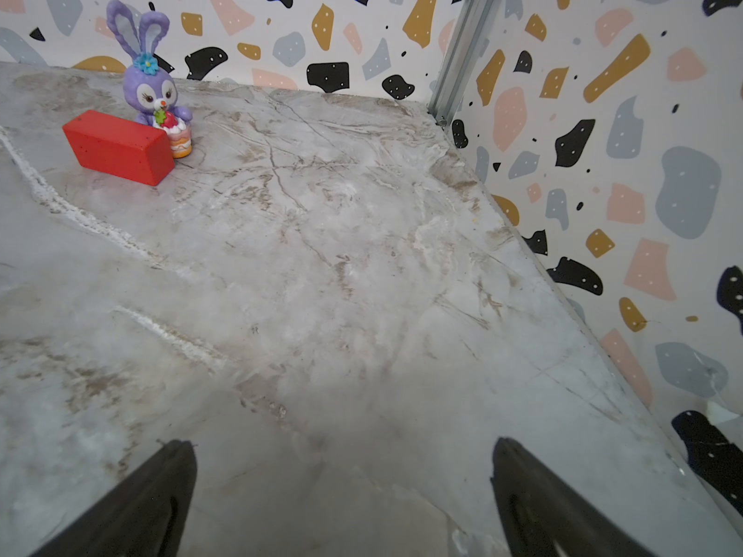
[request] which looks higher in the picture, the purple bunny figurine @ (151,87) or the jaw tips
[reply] The purple bunny figurine @ (151,87).
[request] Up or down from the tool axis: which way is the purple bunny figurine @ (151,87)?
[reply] Up.
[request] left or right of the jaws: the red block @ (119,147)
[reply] Left.
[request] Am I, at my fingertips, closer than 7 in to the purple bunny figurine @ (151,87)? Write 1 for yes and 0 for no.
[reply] 0
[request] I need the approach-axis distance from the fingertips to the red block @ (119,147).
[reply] Around 0.165 m.
